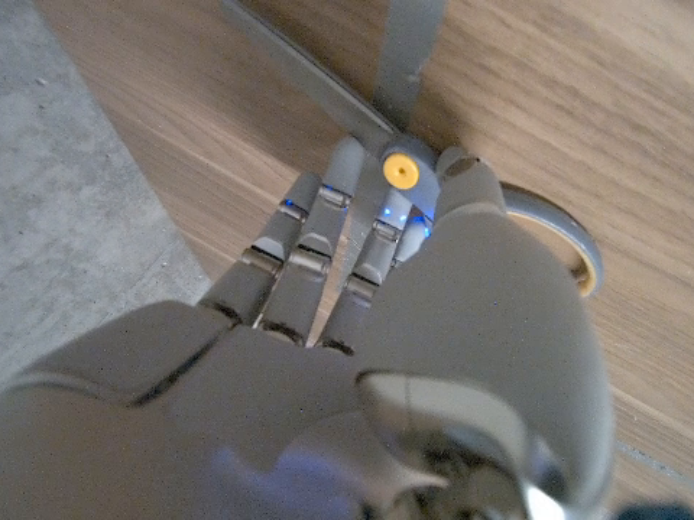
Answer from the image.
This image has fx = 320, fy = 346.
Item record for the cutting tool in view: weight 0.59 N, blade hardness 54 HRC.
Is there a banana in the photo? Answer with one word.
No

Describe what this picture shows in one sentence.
A grey robot hand is reaching for a pair of grey scissors with a yellow pivot on a wood-grain surface.

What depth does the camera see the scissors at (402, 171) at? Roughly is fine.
5 in

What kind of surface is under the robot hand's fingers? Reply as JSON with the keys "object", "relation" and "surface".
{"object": "robot fingers", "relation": "above", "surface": "wood-grain surface"}

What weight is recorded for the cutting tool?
The recorded weight of the cutting tool is 0.59 N.

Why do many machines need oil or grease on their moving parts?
Oil or grease reduces friction and wear between parts that rub against each other.

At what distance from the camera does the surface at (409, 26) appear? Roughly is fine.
4 in

